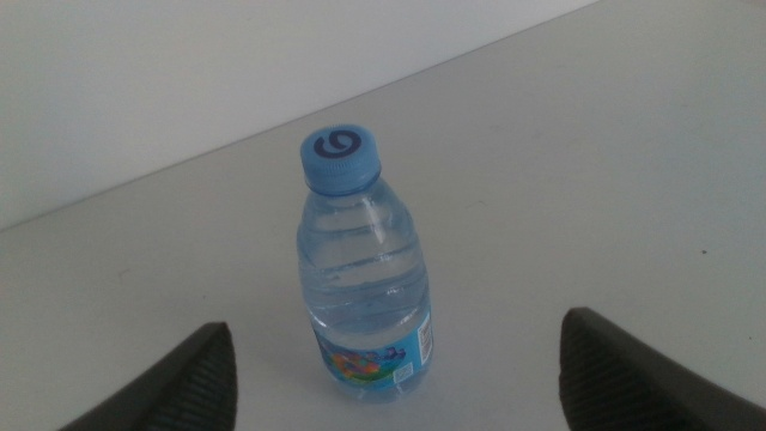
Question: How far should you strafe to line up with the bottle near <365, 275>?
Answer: left 12 mm

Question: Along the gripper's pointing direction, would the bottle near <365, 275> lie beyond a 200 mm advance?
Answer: no

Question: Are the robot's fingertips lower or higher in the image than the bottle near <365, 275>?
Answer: lower

